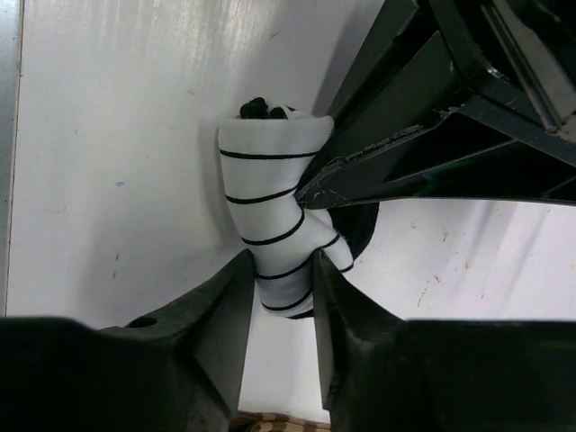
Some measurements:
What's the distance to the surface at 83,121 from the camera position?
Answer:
0.117 m.
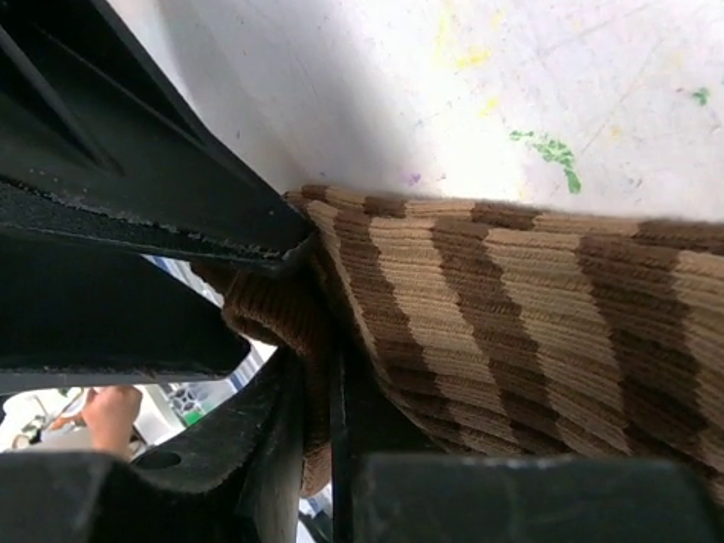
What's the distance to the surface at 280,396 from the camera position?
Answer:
0.106 m.
